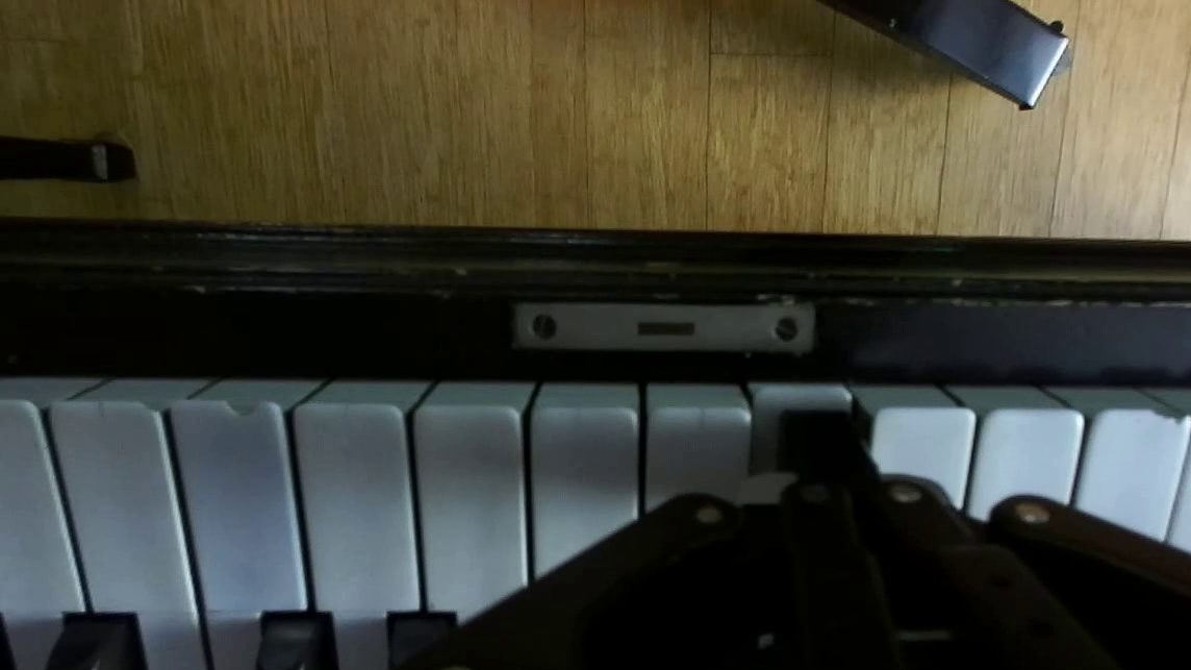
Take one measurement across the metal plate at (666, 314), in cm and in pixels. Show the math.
Physical span: about 6.8 cm
Opposite edges: (513, 328), (814, 328)
Span in pixels = 814 - 513 = 301 px
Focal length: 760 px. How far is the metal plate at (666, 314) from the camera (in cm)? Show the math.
Depth = focal length * physical span / span in pixels = 760 * 6.8 / 301 = 17.2 cm
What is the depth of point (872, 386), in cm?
17.7
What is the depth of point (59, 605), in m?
0.162
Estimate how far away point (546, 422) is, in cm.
15.6
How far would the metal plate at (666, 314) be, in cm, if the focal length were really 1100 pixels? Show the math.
Depth = focal length * physical span / span in pixels = 1100 * 6.8 / 301 = 24.9 cm
